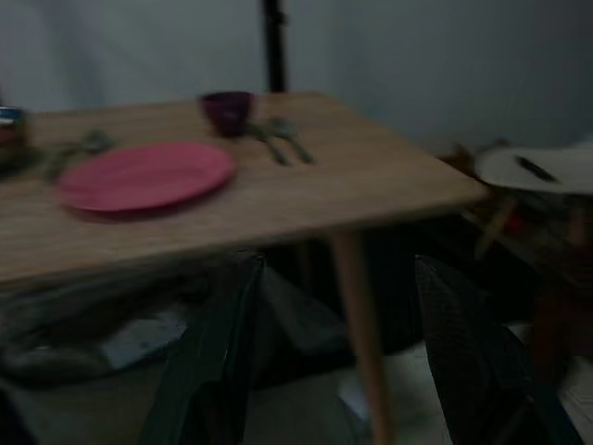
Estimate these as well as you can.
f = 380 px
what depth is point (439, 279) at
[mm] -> ~90 mm
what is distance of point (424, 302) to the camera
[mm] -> ~101 mm
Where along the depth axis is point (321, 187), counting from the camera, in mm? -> ~425 mm
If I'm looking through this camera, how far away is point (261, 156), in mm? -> ~529 mm
